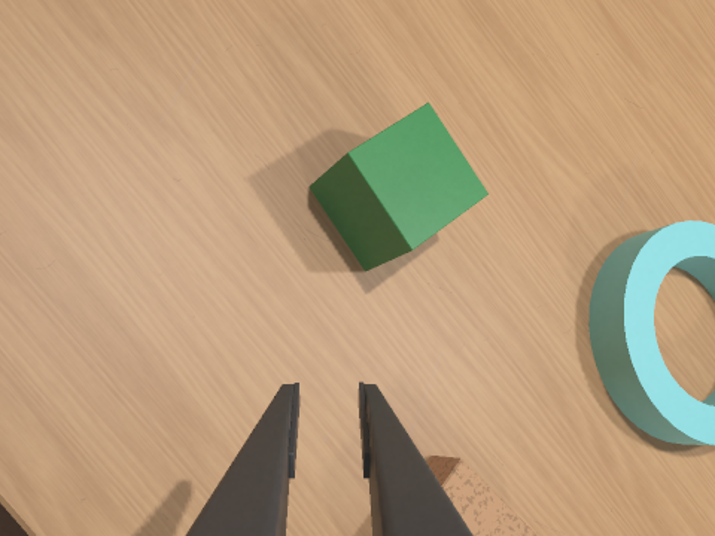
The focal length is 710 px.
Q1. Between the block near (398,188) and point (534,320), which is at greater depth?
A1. Point (534,320).

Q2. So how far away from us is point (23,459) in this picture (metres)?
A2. Roughly 0.250 metres.

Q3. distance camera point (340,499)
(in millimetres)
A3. Roughly 293 millimetres.

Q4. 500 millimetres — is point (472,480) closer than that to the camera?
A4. Yes.

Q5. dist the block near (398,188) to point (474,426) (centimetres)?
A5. Roughly 11.9 centimetres.

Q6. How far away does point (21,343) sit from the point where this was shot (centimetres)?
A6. Roughly 25.7 centimetres.

